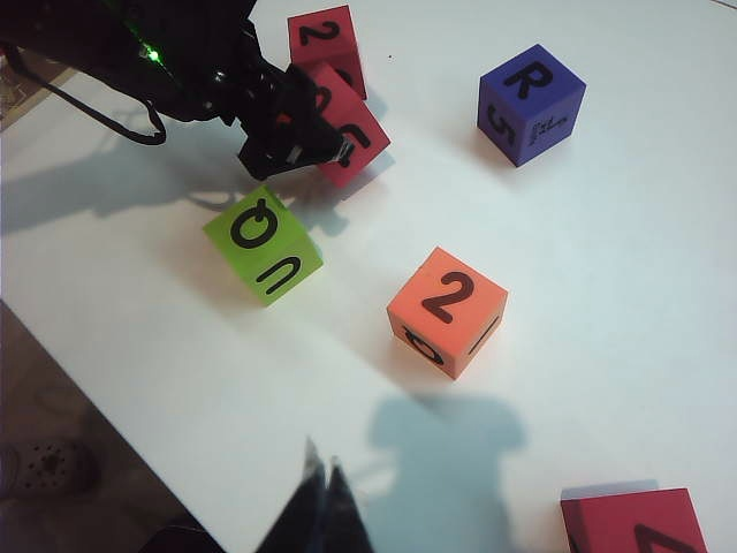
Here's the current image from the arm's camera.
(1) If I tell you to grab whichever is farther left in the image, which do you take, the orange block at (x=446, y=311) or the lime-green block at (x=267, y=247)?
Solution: the lime-green block
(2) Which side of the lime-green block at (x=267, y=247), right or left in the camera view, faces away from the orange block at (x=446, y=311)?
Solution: left
